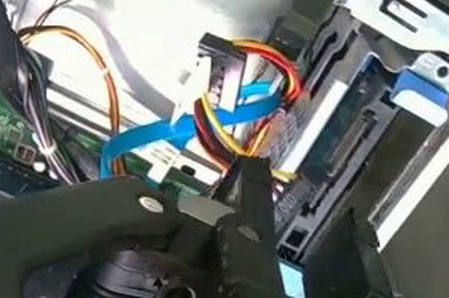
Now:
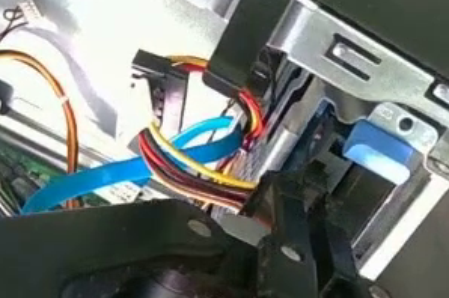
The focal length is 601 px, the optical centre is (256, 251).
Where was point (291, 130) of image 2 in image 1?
[341, 83]
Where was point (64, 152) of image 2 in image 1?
[98, 120]
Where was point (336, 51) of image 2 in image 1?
[390, 8]
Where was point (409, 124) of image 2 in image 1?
[445, 71]
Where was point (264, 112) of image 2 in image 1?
[301, 75]
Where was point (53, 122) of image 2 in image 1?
[89, 93]
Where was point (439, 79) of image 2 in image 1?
out of view
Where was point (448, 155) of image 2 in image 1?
out of view
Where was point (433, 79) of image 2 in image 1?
out of view
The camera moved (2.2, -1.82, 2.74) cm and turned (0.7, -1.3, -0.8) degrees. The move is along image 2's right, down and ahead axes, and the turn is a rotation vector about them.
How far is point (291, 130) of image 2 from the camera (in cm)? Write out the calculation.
Same point in image 1: (341, 83)
Lens distortion: small
With the camera's turn undone = (341, 83) rotated by (-0.7, 1.3, 0.8) degrees = (357, 92)
Disparity in x = 357 - 291 = 66 px
Pixels from centre = 357 - 256 = 101 px
Depth = (focal length * move right - pixels from centre * move ahead) / disparity = (601 * 2.2 - 101 * 2.74) / 66 = (1322.2 - 276.74) / 66 = 1045.46 / 66 = 15.8 cm
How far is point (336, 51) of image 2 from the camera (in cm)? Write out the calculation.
Same point in image 1: (390, 8)
Lens distortion: small
With the camera's turn undone = (390, 8) rotated by (-0.7, 1.3, 0.8) degrees = (407, 17)
Disparity in x = 407 - 336 = 71 px
Pixels from centre = 407 - 256 = 151 px
Depth = (focal length * move right - pixels from centre * move ahead) / disparity = (601 * 2.2 - 151 * 2.74) / 71 = (1322.2 - 413.74) / 71 = 908.46 / 71 = 12.8 cm
